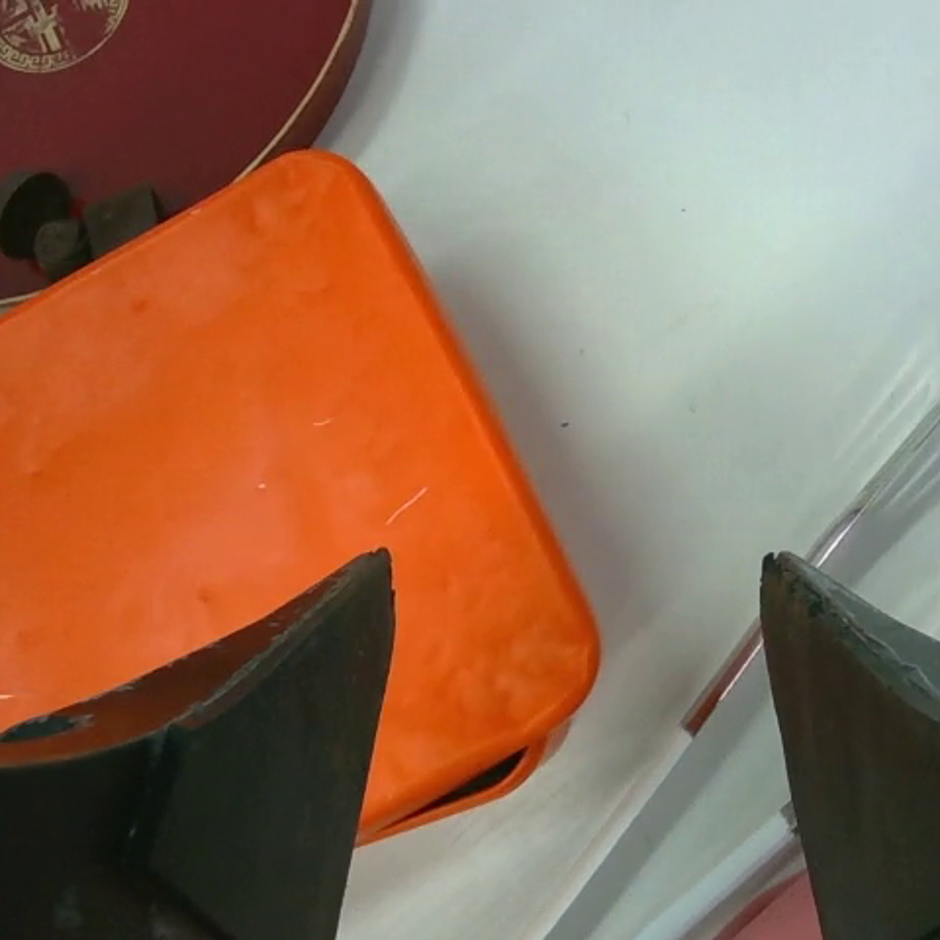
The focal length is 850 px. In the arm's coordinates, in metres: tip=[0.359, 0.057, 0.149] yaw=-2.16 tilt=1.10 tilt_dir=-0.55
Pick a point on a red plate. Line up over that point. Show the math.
Red plate: pixel (118, 93)
Spot straight below the gripper: (614, 611)
Error right in the picture ≈ -0.201 m
Error up in the picture ≈ 0.209 m
Picture right, in the arm's axes = (cos(yaw), sin(yaw)) = (cos(-2.16), sin(-2.16)) = (-0.556, -0.831)
Picture up, in the arm's axes = (-sin(yaw), cos(yaw)) = (0.831, -0.556)
Move = error right · picture right + error up · picture up = -0.201 · (-0.556, -0.831) + 0.209 · (0.831, -0.556) = (0.285, 0.051) m
Goal = tip + move = (0.359, 0.057) + (0.285, 0.051) = (0.644, 0.108) m
Distance to move = √(0.285² + 0.051²) = 0.290 m
Lined up already (within 0.02 m)? 0.290 ≥ 0.02, so no
